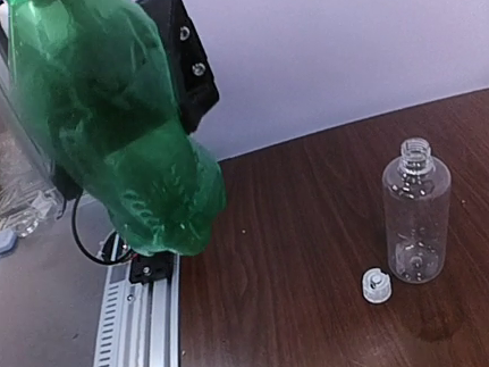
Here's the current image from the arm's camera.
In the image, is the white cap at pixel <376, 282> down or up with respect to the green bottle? down
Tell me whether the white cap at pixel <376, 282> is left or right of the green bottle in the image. right
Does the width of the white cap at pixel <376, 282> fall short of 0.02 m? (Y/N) N
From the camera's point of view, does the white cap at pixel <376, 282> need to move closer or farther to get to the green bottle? closer
